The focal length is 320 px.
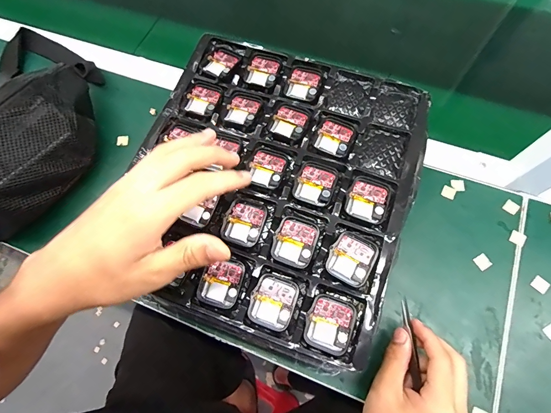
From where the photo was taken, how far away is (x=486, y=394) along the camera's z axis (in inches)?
13.16

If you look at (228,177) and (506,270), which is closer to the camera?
(228,177)

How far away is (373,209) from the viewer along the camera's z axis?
28.9cm

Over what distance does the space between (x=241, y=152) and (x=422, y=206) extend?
9.72 inches

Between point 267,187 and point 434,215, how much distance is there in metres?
0.235

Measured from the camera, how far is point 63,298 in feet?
0.680

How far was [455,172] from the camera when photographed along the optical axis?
418 mm

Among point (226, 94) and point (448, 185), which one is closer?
point (226, 94)

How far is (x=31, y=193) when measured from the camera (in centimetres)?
39.5

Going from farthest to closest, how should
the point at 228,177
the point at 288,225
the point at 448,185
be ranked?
1. the point at 448,185
2. the point at 288,225
3. the point at 228,177

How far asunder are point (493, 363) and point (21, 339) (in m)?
0.444

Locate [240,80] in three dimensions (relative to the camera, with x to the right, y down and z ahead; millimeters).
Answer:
(-39, -142, 355)

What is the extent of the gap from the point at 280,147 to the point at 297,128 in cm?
2.8

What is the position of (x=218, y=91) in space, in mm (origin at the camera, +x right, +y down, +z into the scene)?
(-63, -127, 351)

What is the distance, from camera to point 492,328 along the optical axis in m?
0.357

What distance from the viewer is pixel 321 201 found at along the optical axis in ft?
0.969

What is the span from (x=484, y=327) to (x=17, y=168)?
0.573 metres

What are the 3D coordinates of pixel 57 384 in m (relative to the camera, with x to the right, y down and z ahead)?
(-0.645, 0.528, 0.938)

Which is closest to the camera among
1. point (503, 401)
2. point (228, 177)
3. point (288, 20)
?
point (228, 177)

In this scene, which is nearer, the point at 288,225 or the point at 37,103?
the point at 288,225

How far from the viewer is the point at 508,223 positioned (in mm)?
394

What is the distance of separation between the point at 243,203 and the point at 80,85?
32.6 cm

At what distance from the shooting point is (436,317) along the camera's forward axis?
14.28 inches
